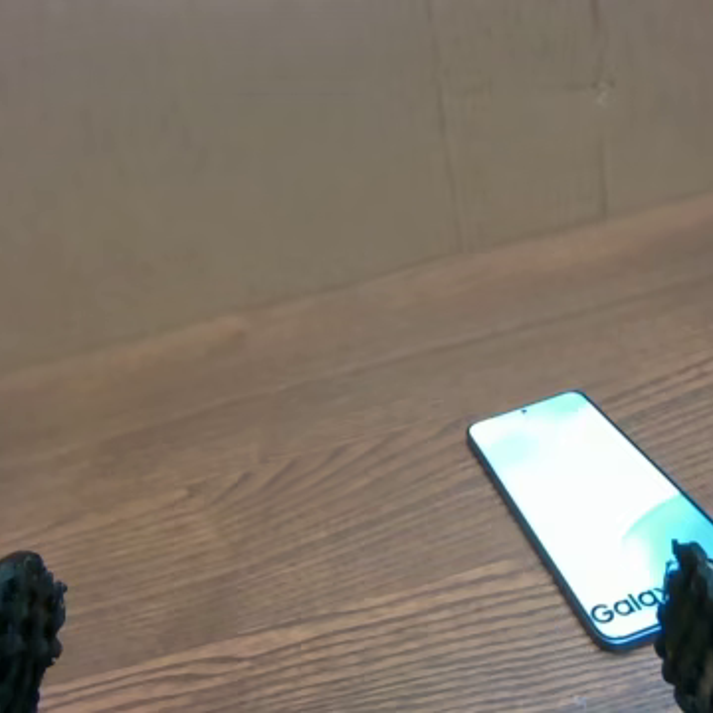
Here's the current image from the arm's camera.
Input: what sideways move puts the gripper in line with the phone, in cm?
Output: 11.3 centimeters to the right
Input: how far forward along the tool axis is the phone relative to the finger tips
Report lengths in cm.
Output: about 17.1 centimeters
